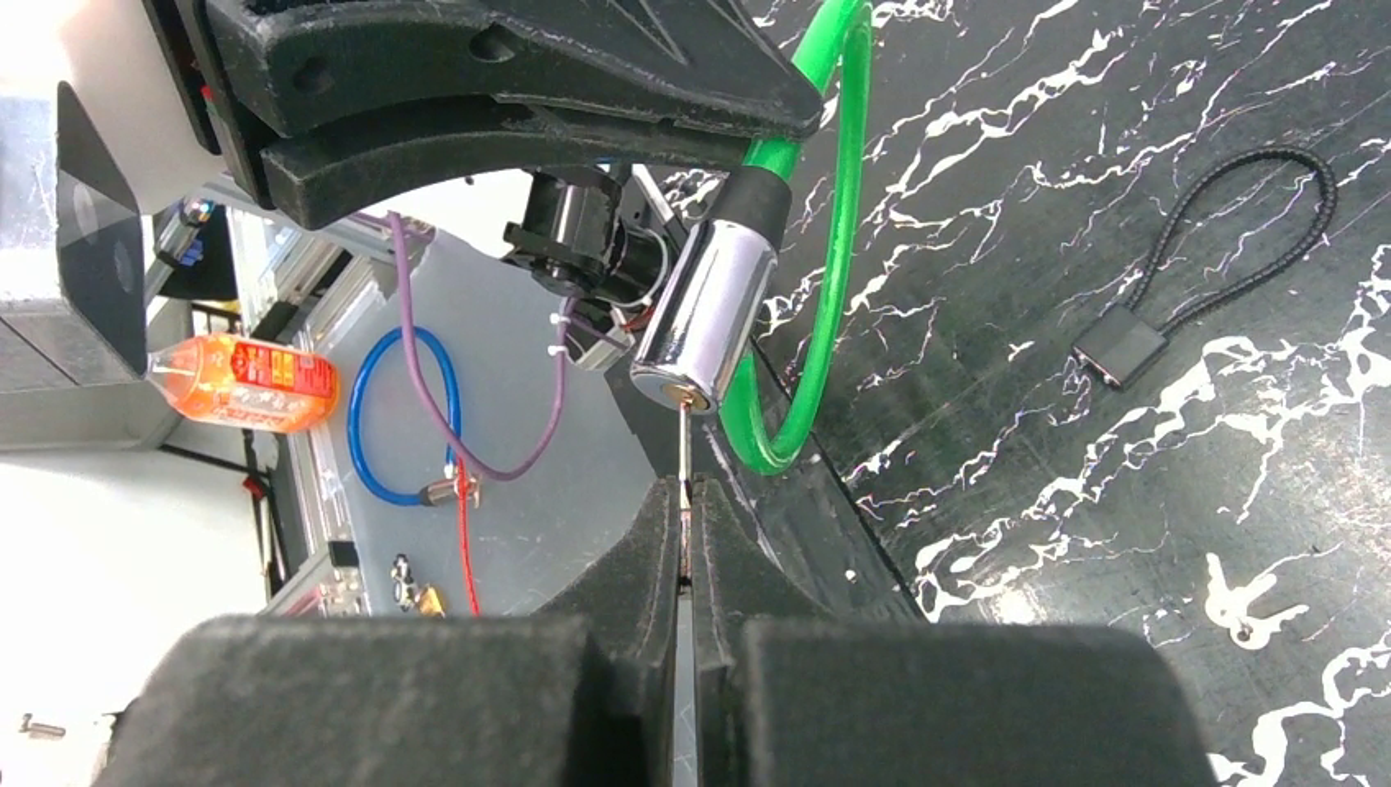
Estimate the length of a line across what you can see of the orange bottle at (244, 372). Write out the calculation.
Physical span ≈ 9.7 cm
Edges: (236, 427), (250, 339)
Apparent span = √((250 - 236)² + (427 - 339)²) = 89 px
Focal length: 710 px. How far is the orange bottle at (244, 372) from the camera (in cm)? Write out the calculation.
Distance from the camera = focal length · physical span / apparent span = 710 · 9.7 / 89 = 77.4 cm
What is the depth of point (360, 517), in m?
0.766
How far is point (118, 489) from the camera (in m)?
2.121
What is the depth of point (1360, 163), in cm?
33.4
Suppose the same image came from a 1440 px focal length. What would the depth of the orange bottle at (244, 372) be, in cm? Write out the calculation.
Distance from the camera = focal length · physical span / apparent span = 1440 · 9.7 / 89 = 156.9 cm
